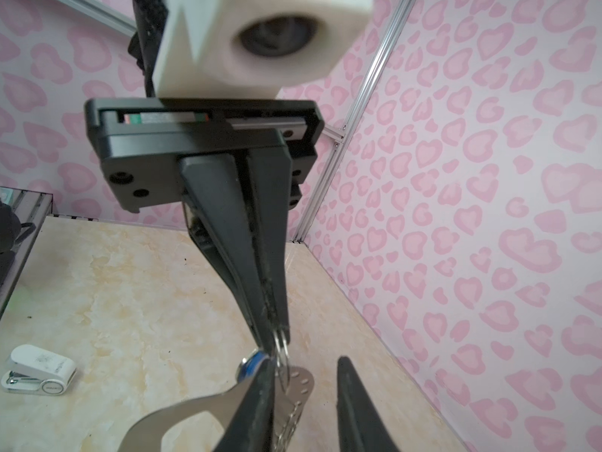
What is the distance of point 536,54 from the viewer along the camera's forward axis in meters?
0.522

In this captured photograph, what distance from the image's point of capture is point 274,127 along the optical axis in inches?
4.99

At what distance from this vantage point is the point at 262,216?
10.8 centimetres

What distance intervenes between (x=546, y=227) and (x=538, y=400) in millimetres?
300

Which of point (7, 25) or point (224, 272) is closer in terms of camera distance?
point (224, 272)

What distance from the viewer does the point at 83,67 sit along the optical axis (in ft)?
1.736

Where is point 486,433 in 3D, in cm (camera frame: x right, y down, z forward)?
(37.4, 39.2, 50.1)

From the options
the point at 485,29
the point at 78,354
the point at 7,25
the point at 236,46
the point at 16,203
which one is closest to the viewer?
the point at 236,46

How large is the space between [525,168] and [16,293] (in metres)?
0.929

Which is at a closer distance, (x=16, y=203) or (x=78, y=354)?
(x=78, y=354)

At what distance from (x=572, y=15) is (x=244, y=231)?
0.773 meters

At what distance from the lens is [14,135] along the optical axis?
529 mm

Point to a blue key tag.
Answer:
[248, 361]

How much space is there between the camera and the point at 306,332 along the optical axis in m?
0.582

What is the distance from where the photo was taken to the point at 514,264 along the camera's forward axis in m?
0.507

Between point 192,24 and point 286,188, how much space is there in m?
0.063

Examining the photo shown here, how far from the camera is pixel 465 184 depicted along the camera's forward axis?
597 mm

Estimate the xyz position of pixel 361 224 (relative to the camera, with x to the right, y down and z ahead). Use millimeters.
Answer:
(197, -3, 819)
